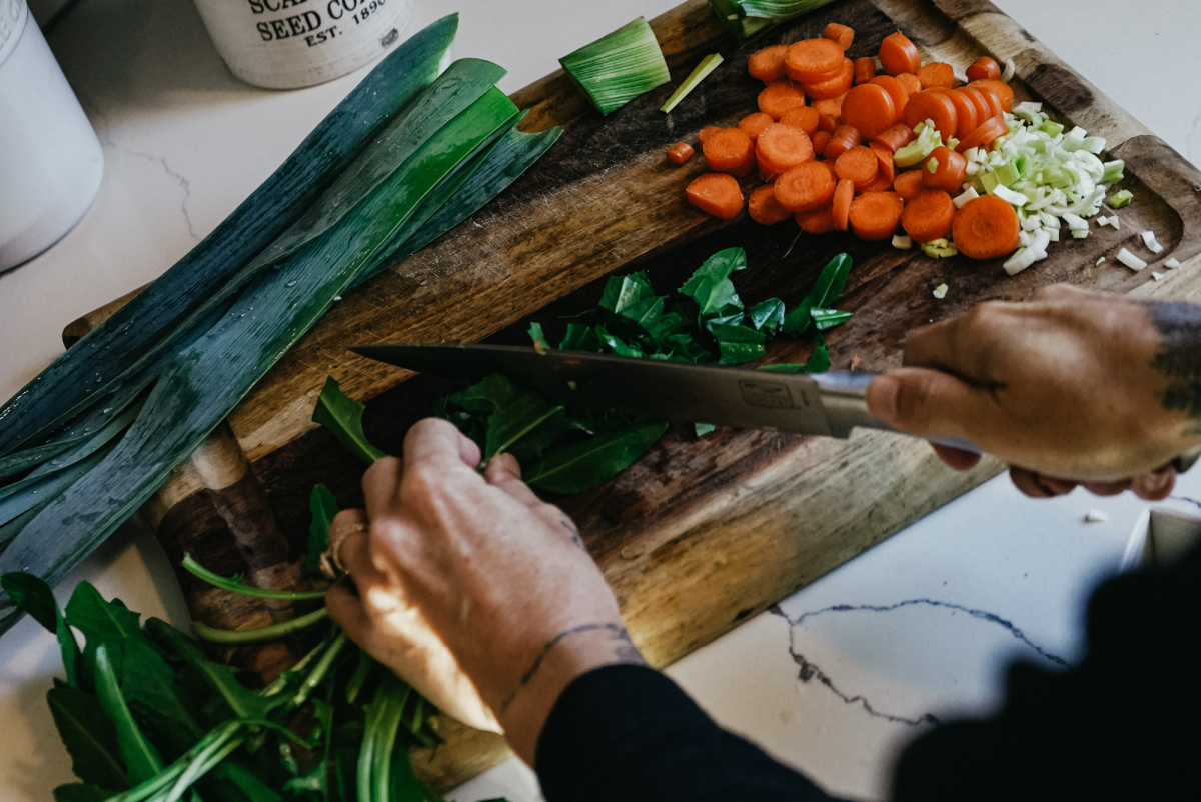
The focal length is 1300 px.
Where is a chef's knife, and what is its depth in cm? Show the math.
Position in the image: (659, 388)
Endpoints: (350, 349), (975, 450)
Apparent size = √((975 - 350)² + (450 - 349)²) = 633 px
Actual size ≈ 25.5 cm
Depth = focal length · actual size / apparent size = 1300 · 25.5 / 633 = 52.4 cm
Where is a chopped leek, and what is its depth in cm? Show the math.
Position in the image: (618, 66)
Endpoints: (575, 84), (660, 49)
Apparent size = √((660 - 575)² + (84 - 49)²) = 92 px
Actual size ≈ 4.7 cm
Depth = focal length · actual size / apparent size = 1300 · 4.7 / 92 = 66.4 cm
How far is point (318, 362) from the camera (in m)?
0.610
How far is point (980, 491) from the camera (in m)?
0.561
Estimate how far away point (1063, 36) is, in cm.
72.4
